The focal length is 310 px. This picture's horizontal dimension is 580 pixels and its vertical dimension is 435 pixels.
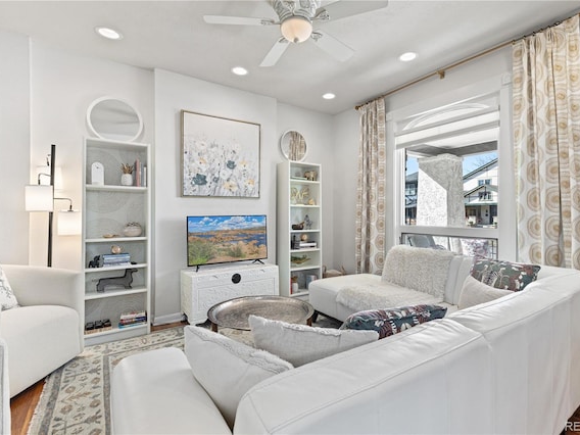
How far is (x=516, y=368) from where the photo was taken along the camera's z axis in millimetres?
1066

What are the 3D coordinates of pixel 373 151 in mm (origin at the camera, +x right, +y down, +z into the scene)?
(1098, -865, 3963)

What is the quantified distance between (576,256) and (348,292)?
1.76 metres

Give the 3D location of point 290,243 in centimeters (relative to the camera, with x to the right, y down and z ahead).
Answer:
(2, 35, 409)

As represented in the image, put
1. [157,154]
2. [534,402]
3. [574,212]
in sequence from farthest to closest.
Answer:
[157,154], [574,212], [534,402]

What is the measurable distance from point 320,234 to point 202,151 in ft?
6.13

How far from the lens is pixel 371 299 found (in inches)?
100

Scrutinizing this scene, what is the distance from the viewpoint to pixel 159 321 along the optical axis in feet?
11.0

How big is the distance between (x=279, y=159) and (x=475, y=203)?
2493mm

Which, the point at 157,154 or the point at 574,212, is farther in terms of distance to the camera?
the point at 157,154

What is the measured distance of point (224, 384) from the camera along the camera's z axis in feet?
2.73

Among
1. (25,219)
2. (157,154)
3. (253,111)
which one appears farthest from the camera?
(253,111)

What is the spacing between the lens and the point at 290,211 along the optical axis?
419 cm

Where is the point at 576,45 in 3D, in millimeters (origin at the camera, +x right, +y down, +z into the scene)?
(2185, -1312, 2228)

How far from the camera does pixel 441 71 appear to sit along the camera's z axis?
314cm

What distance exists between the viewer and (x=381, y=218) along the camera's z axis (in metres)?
3.88

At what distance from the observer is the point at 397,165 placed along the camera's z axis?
3868mm

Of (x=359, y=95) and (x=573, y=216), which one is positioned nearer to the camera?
(x=573, y=216)

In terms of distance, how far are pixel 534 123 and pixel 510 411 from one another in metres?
2.42

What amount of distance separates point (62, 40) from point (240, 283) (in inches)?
111

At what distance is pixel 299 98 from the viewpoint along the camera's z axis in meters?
4.16

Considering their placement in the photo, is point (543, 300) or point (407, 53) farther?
point (407, 53)

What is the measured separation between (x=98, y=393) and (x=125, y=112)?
2.63m
